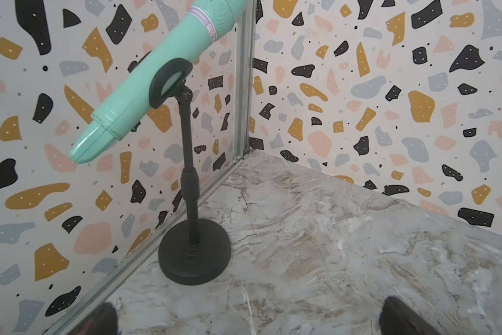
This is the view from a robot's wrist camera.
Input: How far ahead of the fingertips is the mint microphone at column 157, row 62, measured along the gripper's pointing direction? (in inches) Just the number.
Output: 7.6
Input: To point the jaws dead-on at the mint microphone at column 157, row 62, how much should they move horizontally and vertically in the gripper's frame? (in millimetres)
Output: left 83 / up 54
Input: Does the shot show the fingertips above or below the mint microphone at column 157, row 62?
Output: below
